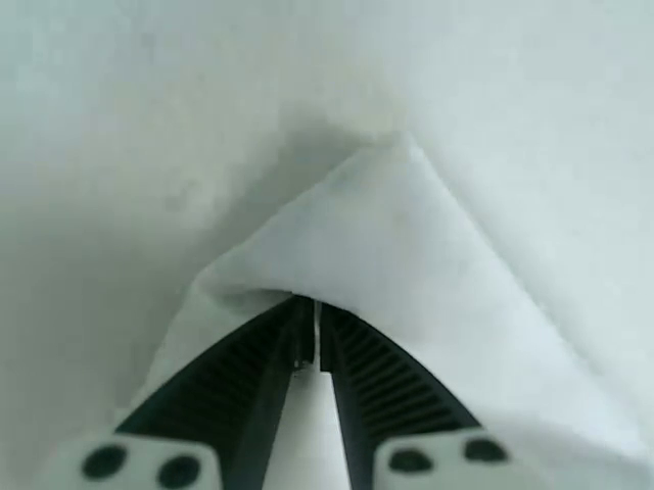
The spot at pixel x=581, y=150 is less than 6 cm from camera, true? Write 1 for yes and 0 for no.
0
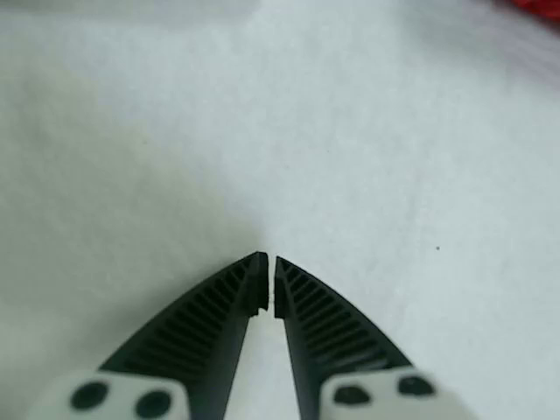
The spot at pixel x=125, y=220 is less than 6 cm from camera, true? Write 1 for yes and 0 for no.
0
